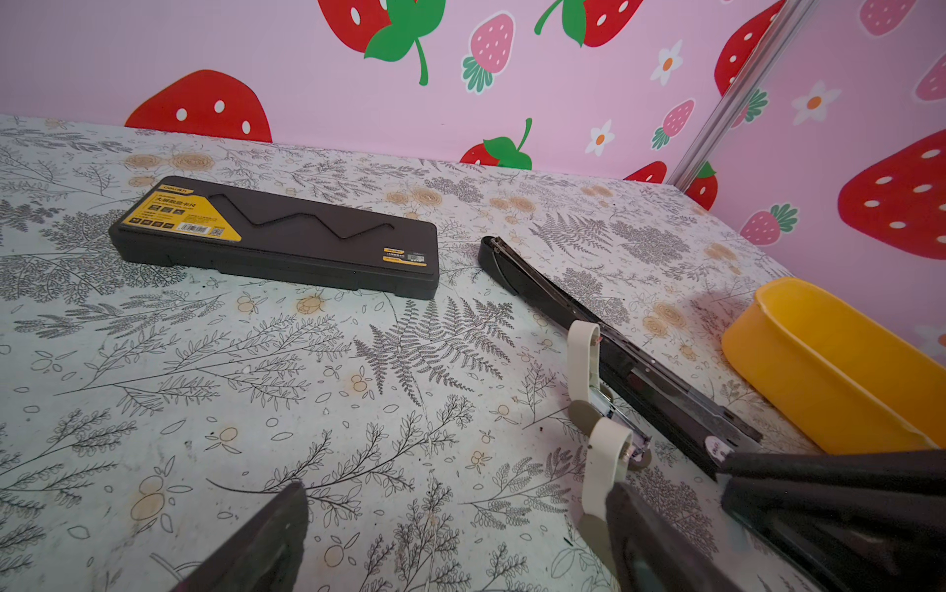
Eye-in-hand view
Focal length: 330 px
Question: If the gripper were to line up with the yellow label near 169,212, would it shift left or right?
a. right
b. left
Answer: b

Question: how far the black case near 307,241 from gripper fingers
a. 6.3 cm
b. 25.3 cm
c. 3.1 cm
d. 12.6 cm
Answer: b

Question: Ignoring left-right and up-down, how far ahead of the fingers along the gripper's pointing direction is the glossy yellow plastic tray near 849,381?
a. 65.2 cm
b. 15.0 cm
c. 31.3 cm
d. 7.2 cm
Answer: b

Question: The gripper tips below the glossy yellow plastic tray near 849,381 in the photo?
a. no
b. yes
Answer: b

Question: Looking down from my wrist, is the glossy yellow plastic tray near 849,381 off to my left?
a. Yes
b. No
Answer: b

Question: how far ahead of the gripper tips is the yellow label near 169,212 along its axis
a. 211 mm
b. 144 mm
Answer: a

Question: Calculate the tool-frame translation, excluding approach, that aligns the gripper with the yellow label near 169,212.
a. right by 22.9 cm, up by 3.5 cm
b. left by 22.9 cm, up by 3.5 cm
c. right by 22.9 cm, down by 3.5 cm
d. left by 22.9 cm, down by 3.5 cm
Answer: b

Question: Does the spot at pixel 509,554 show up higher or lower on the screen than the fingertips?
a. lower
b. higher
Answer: a

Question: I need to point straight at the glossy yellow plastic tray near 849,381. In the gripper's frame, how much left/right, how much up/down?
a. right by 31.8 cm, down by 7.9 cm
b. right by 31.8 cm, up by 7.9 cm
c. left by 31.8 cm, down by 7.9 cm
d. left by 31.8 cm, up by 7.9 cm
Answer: a

